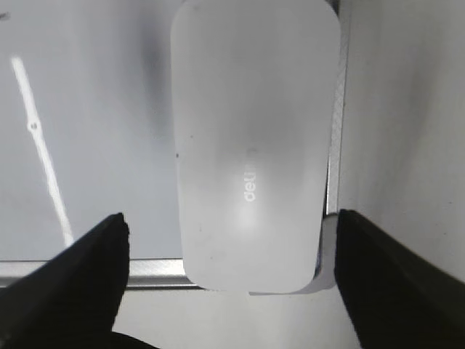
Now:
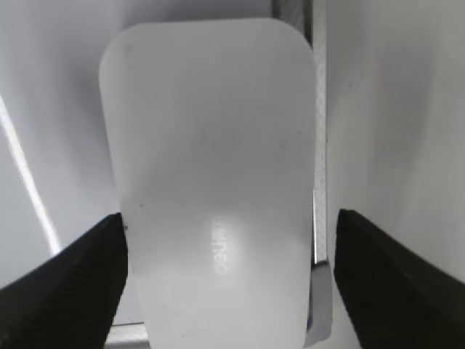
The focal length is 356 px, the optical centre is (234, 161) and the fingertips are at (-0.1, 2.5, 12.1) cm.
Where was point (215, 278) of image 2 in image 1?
[243, 207]
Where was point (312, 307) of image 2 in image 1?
[321, 255]
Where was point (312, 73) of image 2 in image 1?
[337, 37]
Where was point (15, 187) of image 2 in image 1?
[76, 127]
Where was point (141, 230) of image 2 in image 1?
[188, 158]
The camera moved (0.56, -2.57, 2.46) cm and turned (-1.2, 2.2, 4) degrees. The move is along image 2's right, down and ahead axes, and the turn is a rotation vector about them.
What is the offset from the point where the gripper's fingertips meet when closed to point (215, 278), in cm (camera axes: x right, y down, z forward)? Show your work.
Match in image 1: (243, 207)
Lens distortion: small
Without the rotation = (243, 207) rotated by (1.2, -2.2, -4) degrees = (232, 199)
Disparity in y = 199 − 278 = -79 px
Pixels from centre = 199 − 161 = 38 px
Depth = (focal length × move down − pixels from centre × move ahead) ÷ disparity = (356 × (-2.57) − 38 × 2.46) ÷ (-79) = (-914.92 − 93.48) ÷ (-79) = -1008.4 ÷ (-79) = 12.8 cm
Right of the camera = (x − centre x) × depth ÷ focal length = (215 − 234) × 12.8 ÷ 356 = -0.7 cm
Down from the camera = (y − centre y) × depth ÷ focal length = (278 − 161) × 12.8 ÷ 356 = 4.2 cm
Offset = (right, down, depth) − fingertips = (-0.7, 4.2, 12.8) − (-0.1, 2.5, 12.1) = (-0.6, 1.7, 0.7) cm
Would closing now pinch that exact spot? maybe
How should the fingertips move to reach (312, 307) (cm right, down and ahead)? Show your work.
Match in image 1: (321, 255)
Lens distortion: small
Without the rotation = (321, 255) rotated by (1.2, -2.2, -4) degrees = (312, 241)
Disparity in y = 241 − 307 = -66 px
Pixels from centre = 241 − 161 = 80 px
Depth = (focal length × move down − pixels from centre × move ahead) ÷ disparity = (356 × (-2.57) − 80 × 2.46) ÷ (-66) = (-914.92 − 196.8) ÷ (-66) = -1111.72 ÷ (-66) = 16.8 cm
Right of the camera = (x − centre x) × depth ÷ focal length = (312 − 234) × 16.8 ÷ 356 = 3.7 cm
Down from the camera = (y − centre y) × depth ÷ focal length = (307 − 161) × 16.8 ÷ 356 = 6.9 cm
Offset = (right, down, depth) − fingertips = (3.7, 6.9, 16.8) − (-0.1, 2.5, 12.1) = (3.8, 4.4, 4.7) cm
Would closing now pinch that exact spot? no
